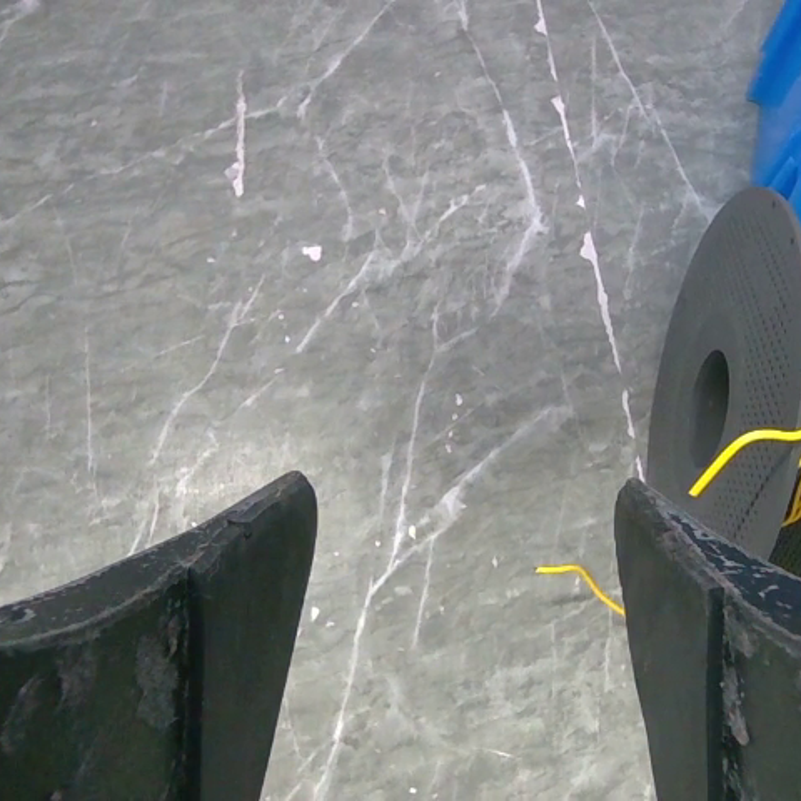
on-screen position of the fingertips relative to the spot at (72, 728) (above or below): Above.
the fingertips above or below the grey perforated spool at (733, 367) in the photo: Below.
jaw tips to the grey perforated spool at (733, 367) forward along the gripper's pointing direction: 0.122 m.
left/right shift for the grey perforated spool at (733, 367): Right: 0.105 m.
